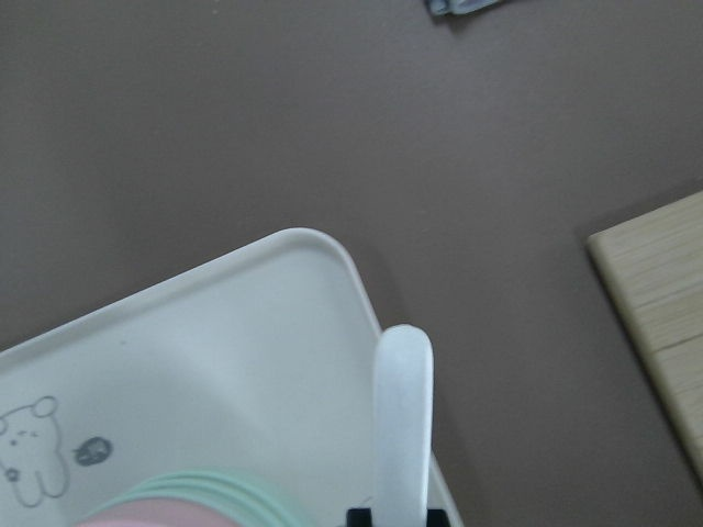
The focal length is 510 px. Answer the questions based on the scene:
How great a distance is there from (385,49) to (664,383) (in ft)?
0.775

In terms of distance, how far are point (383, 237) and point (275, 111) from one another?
10.4 cm

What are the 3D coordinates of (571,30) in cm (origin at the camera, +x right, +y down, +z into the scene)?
(12.2, -13.0, 28.4)

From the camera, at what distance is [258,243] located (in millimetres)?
302

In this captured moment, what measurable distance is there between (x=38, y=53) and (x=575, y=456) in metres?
0.423

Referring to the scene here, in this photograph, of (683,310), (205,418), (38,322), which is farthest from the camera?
(38,322)

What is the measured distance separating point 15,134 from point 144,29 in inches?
4.57

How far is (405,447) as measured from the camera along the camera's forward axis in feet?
0.363

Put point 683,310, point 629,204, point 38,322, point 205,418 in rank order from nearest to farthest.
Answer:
point 683,310 → point 629,204 → point 205,418 → point 38,322

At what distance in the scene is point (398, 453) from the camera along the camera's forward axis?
4.38 inches

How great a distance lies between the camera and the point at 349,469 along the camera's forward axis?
0.938ft

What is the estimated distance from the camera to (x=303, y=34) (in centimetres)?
31.2

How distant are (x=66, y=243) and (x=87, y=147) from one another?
6.5 cm

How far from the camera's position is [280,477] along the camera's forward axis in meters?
0.293

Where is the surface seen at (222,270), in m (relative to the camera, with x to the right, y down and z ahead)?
(-0.079, 0.005, 0.308)

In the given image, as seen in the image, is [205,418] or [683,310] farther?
[205,418]

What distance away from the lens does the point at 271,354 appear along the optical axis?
0.982ft

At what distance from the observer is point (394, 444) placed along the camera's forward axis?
0.111 meters

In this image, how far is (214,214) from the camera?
0.314 m

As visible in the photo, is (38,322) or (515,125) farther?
(38,322)

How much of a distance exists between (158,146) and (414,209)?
16.9 centimetres

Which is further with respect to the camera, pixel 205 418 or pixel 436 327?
pixel 205 418

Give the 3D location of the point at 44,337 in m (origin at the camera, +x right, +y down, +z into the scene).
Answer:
(-0.197, 0.049, 0.325)
